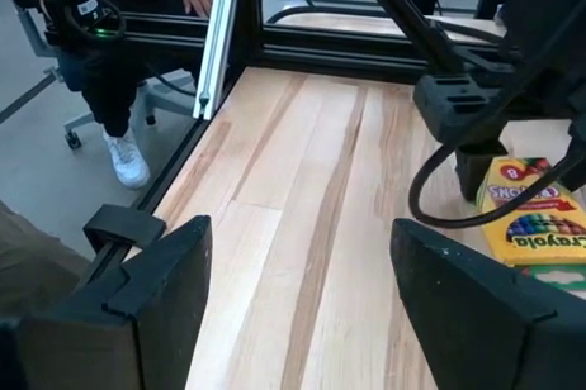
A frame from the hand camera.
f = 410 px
**Question:** Give the distance from the end effector fingertips to the crayon box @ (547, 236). Report lengths in inches. No need to be exact. Format: JSON
**Answer:** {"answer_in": 10}

